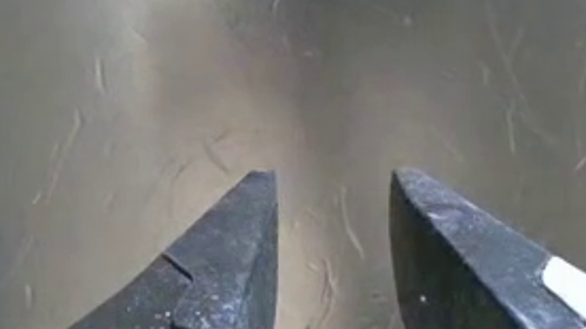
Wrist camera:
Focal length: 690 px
Distance of the spot at (49,198) from the lens?
Answer:
It's about 27.1 cm away.
Distance of the spot at (132,145) from the lens?
Answer:
It's about 26.6 cm away.
Distance of the spot at (487,247) from the lens?
Answer:
It's about 7.9 cm away.
Distance of the spot at (334,327) from the lens?
Answer:
It's about 29.1 cm away.
Distance of the spot at (81,196) from the lens?
Answer:
It's about 27.2 cm away.
Distance of the spot at (228,236) from the lens?
Answer:
It's about 8.2 cm away.
